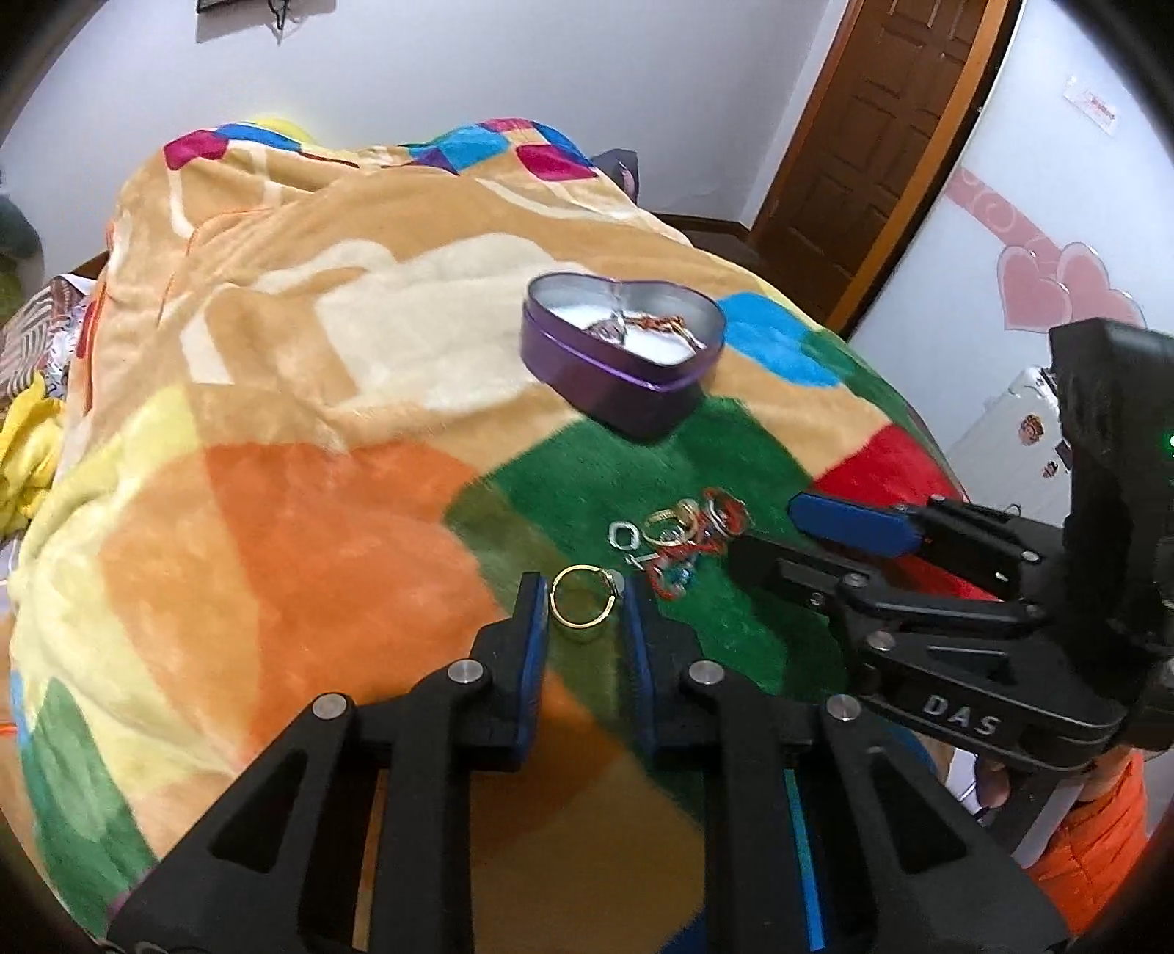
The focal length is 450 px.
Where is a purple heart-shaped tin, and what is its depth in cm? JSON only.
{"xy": [620, 353], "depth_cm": 16.9}
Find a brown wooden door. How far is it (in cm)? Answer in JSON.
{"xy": [872, 139], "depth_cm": 115.9}
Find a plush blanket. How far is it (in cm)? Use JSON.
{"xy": [309, 410], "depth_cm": 15.0}
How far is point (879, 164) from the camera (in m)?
1.19
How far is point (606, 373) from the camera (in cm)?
17.5
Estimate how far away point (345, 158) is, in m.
0.49
